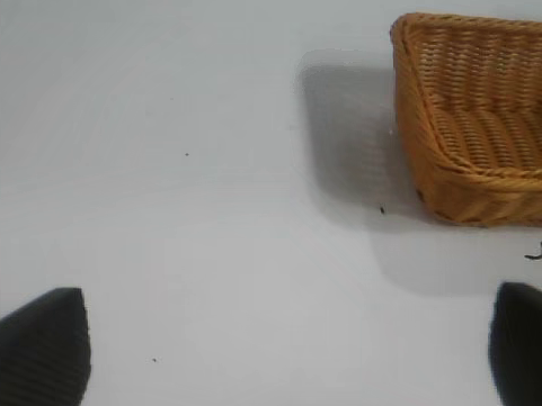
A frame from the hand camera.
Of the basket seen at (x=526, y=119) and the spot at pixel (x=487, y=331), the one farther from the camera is the basket seen at (x=526, y=119).
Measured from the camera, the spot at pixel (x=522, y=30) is 49.2cm away.
